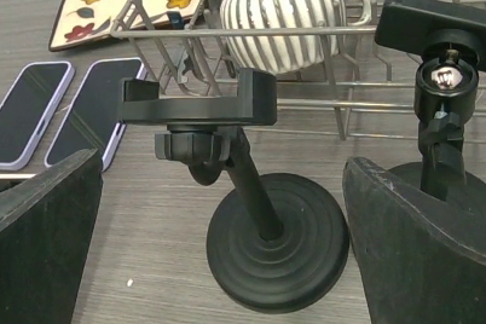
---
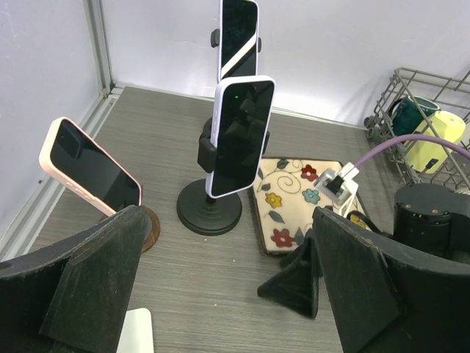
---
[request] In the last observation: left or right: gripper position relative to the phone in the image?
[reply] right
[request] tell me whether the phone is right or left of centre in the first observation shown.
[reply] left
